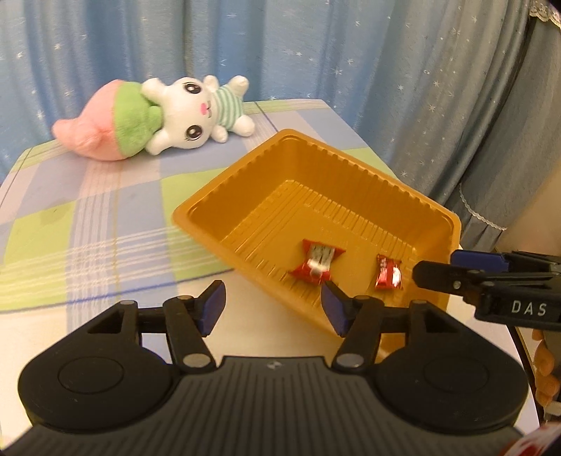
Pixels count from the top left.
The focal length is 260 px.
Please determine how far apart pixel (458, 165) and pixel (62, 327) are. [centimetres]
roughly 145.8 centimetres
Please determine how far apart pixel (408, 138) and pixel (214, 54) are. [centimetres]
roughly 91.6 centimetres
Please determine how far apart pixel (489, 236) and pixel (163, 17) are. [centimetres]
roughly 155.2 centimetres
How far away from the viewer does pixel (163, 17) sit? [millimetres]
roughly 364 millimetres
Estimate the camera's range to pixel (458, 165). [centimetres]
roughly 102.6 centimetres
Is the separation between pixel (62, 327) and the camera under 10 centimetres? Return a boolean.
false
